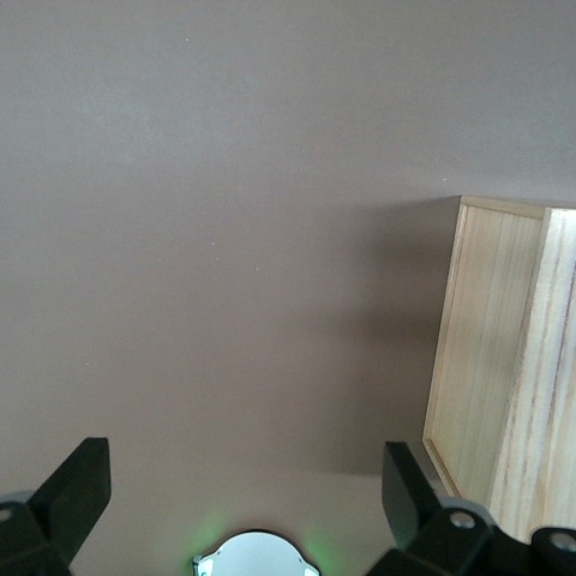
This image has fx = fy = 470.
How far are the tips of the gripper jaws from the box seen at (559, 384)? Approximately 363 mm.
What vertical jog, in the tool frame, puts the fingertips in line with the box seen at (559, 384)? 41 mm down.
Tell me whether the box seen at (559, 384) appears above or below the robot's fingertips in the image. Above.
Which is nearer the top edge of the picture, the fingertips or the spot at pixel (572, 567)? The fingertips.
